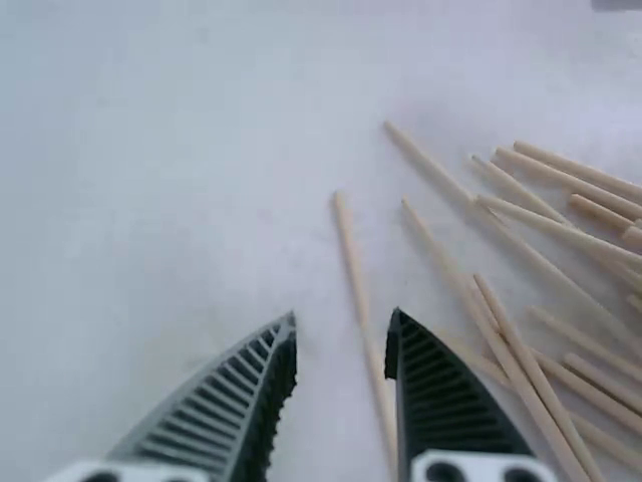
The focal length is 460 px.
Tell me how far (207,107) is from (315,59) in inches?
2.37

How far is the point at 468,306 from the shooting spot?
0.567ft

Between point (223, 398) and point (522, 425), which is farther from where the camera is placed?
point (522, 425)

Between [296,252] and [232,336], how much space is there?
44mm

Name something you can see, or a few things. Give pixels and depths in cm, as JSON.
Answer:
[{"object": "table", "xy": [150, 151], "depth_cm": 22.8}]

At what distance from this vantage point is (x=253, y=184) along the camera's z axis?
0.210 meters

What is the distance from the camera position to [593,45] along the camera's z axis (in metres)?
0.207

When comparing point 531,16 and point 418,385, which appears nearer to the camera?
point 418,385

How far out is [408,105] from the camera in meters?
0.213

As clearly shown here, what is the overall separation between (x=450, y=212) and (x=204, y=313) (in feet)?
0.365

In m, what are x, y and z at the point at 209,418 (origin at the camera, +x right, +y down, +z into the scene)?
(-0.020, 0.036, 0.091)

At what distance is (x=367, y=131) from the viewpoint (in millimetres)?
211

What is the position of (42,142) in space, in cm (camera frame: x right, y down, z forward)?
(-14.3, -5.0, 24.3)

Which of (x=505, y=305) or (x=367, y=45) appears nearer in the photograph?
(x=505, y=305)

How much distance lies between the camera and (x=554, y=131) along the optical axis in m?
0.196

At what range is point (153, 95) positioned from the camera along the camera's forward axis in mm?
241

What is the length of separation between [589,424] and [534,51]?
0.160 metres

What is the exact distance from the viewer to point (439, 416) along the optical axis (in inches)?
3.91
